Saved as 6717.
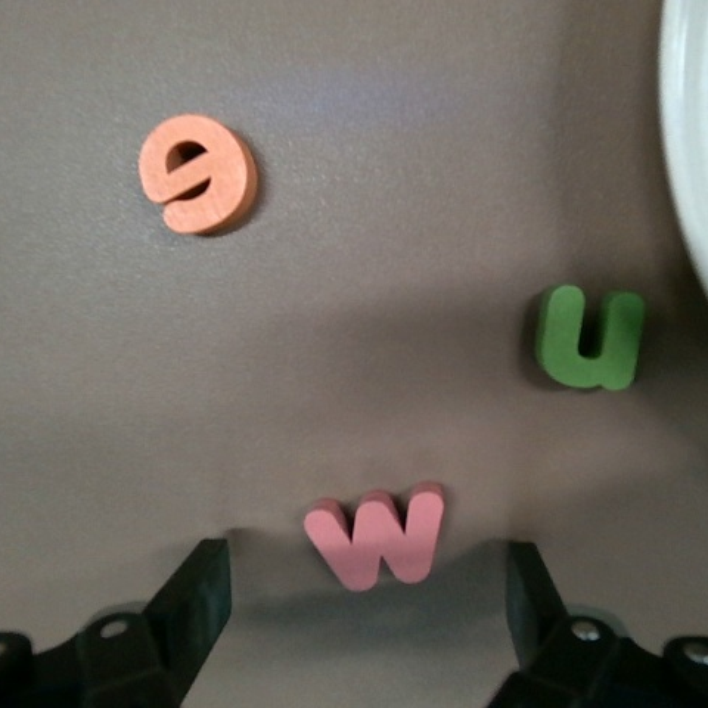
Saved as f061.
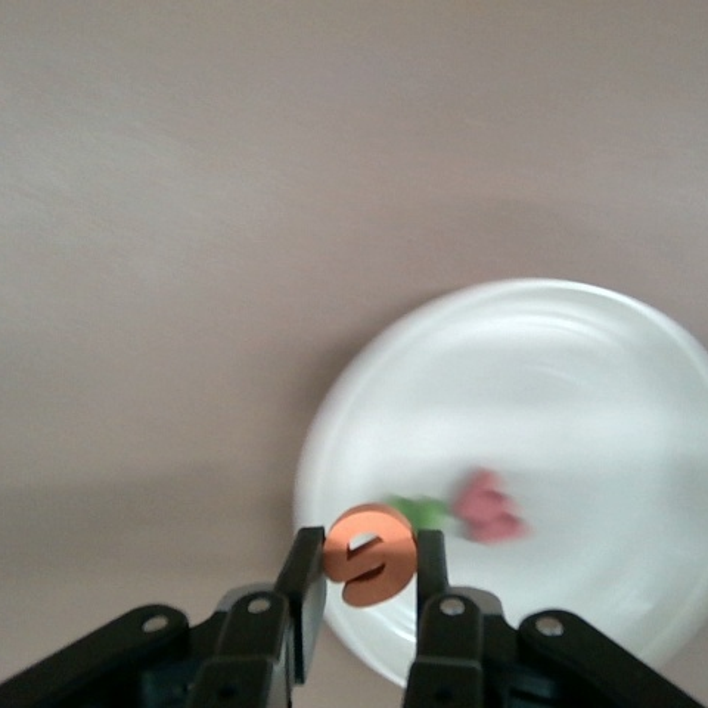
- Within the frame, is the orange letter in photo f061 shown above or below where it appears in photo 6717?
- below
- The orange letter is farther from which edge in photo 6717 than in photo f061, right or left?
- right
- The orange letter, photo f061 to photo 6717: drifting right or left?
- left
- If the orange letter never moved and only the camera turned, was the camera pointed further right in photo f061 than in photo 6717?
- no
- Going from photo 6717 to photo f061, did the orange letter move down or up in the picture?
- down
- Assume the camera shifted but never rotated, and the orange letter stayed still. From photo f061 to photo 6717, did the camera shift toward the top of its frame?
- no
